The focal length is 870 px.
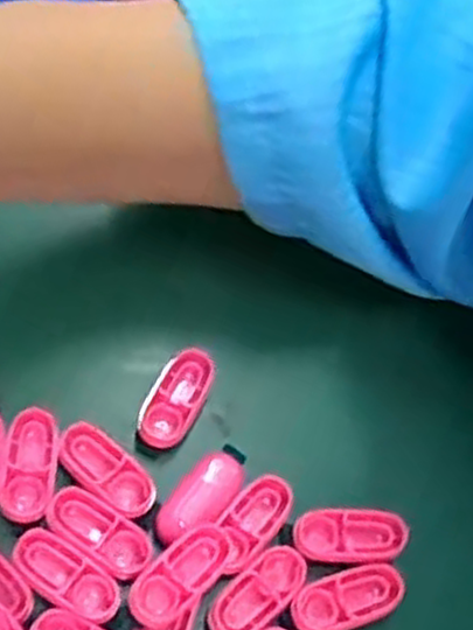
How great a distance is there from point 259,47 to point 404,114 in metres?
0.049

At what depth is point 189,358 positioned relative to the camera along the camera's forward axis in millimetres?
282

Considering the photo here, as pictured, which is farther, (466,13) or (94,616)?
(466,13)

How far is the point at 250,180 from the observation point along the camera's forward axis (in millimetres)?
264

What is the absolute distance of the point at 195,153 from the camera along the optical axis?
25.4 cm

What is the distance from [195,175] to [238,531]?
0.353 ft

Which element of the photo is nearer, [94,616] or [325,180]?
[94,616]

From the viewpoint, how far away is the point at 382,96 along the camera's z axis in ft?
0.869

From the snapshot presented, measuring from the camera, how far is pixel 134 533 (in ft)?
0.824

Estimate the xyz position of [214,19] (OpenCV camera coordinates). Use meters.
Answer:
(-0.007, -0.081, 0.248)

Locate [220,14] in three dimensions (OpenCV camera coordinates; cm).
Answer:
(-0.5, -8.2, 24.9)

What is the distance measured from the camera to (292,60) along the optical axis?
0.248 meters

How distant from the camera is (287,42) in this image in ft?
0.817

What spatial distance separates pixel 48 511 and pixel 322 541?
8.5 cm

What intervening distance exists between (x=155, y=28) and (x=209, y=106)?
0.025m

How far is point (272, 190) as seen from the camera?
266mm

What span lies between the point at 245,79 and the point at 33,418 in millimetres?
116

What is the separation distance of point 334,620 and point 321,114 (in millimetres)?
146

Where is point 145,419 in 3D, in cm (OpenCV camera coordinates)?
(-2.9, 3.3, 27.1)

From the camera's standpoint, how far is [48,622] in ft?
0.763

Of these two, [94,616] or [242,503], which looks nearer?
[94,616]
